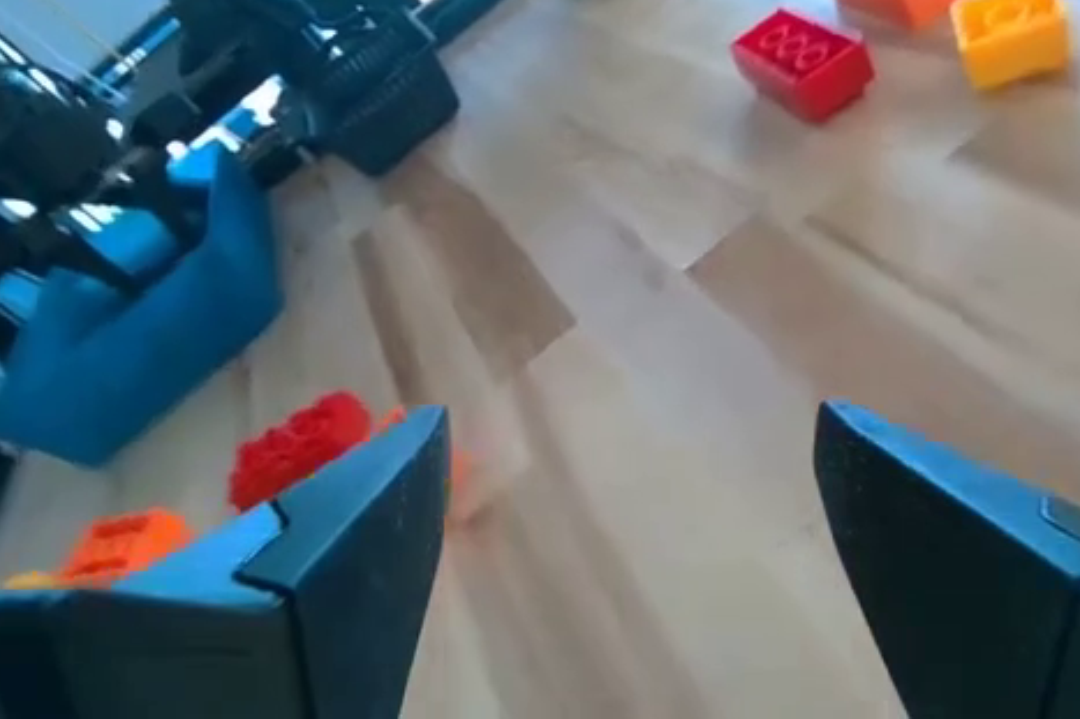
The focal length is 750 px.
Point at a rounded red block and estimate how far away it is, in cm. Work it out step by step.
Pixel: (810, 68)
Edges: (778, 99), (825, 25)
Size in pixels = √((825 - 778)² + (99 - 25)²) = 88 px
Physical size ≈ 3.9 cm
Distance = focal length × physical size / size in pixels = 750 × 3.9 / 88 = 33.2 cm
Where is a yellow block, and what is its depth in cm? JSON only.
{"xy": [1009, 17], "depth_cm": 26.3}
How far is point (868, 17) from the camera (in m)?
0.344
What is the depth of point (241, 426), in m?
0.411
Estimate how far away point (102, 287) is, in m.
0.652
